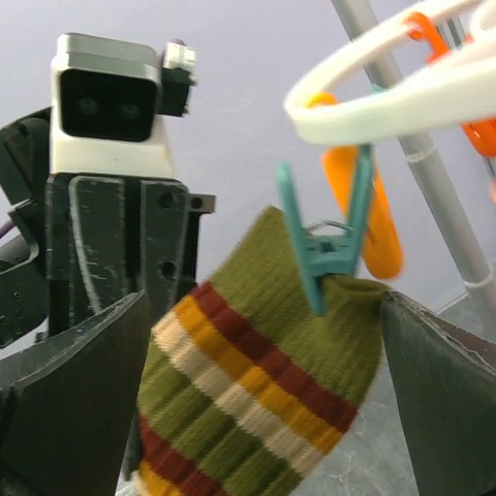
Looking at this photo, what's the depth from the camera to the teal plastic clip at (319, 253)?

Around 0.144 m.

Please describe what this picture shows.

The picture shows a striped olive green knitted item hanging from a teal clip on a white plastic hanger, with dark gripper fingers on either side, another robotic arm at the left and a grey metal pole at the right.

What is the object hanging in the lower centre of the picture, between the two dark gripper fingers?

It is a knitted textile item, which appears to be a sock.

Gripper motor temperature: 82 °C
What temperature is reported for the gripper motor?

The gripper motor temperature is reported as 82 °C.

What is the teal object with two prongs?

A plastic clip

